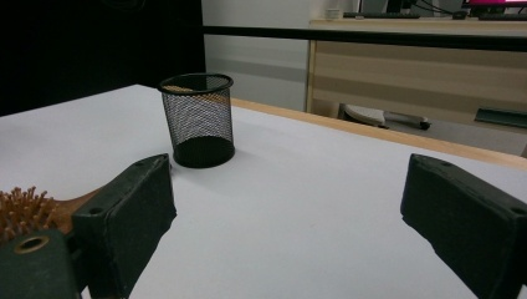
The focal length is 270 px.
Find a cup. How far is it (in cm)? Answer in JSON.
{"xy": [197, 92], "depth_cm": 28.9}
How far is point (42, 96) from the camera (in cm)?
92.2
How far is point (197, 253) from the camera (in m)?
0.22
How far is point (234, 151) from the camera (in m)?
0.37
